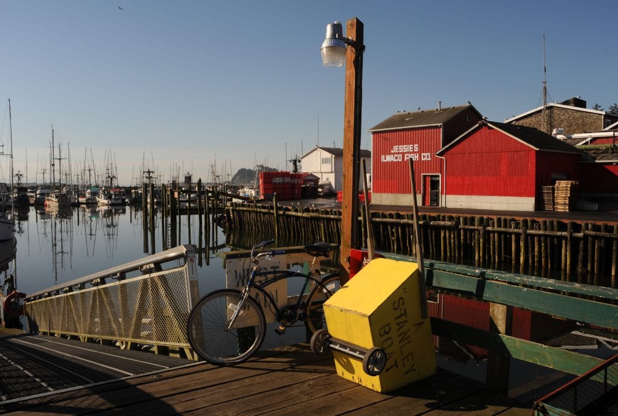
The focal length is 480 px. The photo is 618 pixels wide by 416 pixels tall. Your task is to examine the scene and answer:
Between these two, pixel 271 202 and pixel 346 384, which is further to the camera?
pixel 271 202

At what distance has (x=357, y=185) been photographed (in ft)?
18.1

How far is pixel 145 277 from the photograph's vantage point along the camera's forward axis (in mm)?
5340

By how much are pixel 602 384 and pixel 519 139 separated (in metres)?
24.8

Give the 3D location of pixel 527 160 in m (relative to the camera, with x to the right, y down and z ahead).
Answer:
(11.53, -2.50, 25.39)

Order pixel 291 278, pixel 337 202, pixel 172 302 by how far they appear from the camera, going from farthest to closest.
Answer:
pixel 337 202 → pixel 291 278 → pixel 172 302

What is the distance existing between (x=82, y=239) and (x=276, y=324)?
110ft

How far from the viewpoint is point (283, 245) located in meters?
29.4

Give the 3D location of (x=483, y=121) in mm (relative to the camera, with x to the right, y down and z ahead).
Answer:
(9776, -4863, 26984)

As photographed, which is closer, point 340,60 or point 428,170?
point 340,60

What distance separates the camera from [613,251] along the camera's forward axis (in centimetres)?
1688

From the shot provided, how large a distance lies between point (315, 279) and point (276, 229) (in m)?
27.0

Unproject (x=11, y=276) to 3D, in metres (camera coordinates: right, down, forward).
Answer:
(-10.08, 2.32, 16.30)

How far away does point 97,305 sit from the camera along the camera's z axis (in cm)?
686

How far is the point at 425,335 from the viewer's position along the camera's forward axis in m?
4.34

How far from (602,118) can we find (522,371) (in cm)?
4123

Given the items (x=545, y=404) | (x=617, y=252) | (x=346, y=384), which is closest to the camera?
(x=545, y=404)

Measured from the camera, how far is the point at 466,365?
7.77 m

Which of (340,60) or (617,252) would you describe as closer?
(340,60)

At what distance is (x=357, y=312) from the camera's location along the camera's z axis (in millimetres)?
4031

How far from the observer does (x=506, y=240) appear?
20.3 metres

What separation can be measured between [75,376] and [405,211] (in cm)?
2332

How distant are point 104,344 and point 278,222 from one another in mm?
26028
